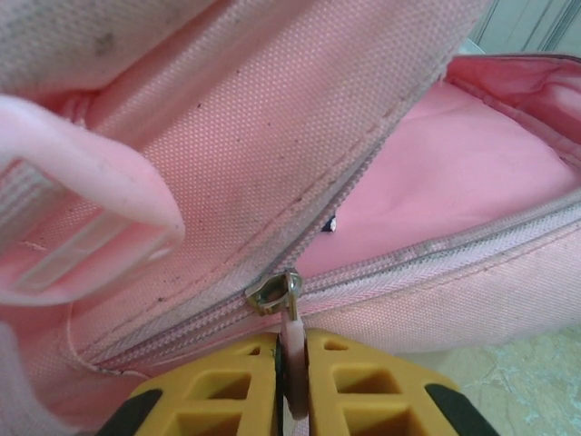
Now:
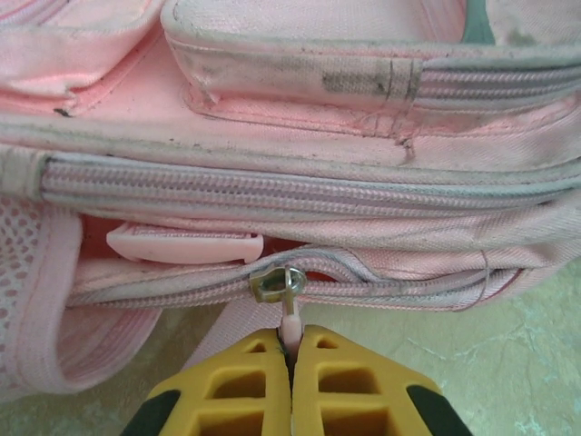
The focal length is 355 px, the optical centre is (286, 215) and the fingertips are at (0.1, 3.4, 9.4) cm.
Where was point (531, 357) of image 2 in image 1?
[509, 398]
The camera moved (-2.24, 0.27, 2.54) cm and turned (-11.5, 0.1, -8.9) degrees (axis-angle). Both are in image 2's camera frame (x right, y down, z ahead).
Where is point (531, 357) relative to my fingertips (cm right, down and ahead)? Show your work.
In image 1: (509, 398)
Lens distortion: small
With the camera's turn undone = (509, 398) rotated by (11.5, -0.1, 8.9) degrees = (466, 344)
Disparity in x = 466 - 531 = -65 px
Pixels from centre = 466 - 286 = 180 px
Depth = (focal length * move right - pixels from centre * move ahead) / disparity = (355 * (-2.24) - 180 * 2.54) / (-65) = (-795.2 - 457.2) / (-65) = -1252.4 / (-65) = 19.3 cm
Right of the camera ≈ 13.5 cm
Down from the camera ≈ 7.8 cm
Offset = (right, down, depth) - fingertips = (13.5, 7.8, 19.3) - (0.1, 3.4, 9.4) = (13.4, 4.4, 9.9) cm
Between the fingers? no
